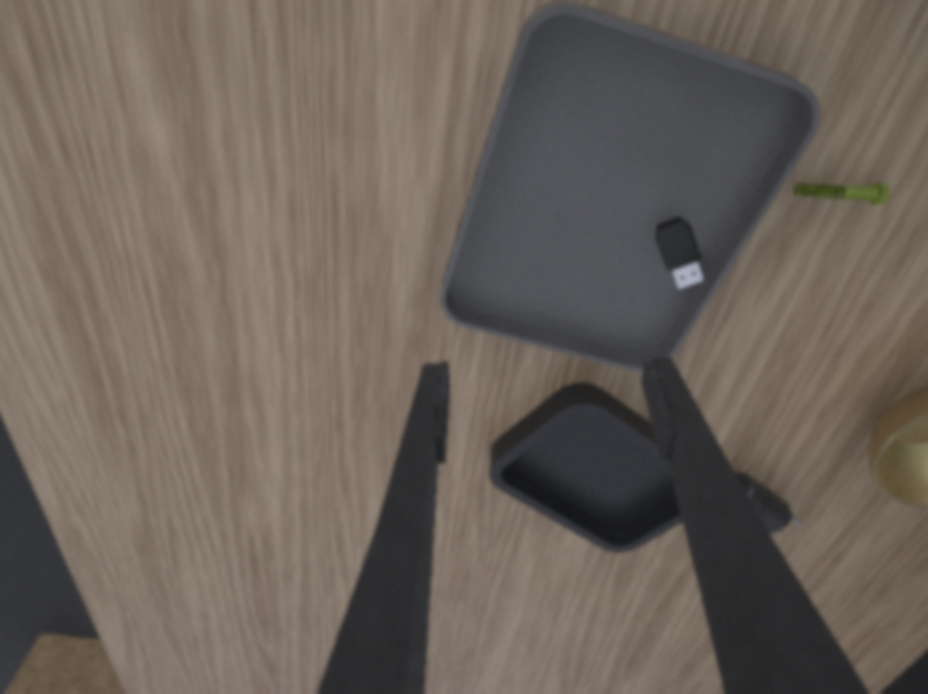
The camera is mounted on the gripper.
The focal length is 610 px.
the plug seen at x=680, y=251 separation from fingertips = 0.163 meters.
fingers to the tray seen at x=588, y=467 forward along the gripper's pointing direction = 0.133 meters.
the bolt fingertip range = 0.200 meters.
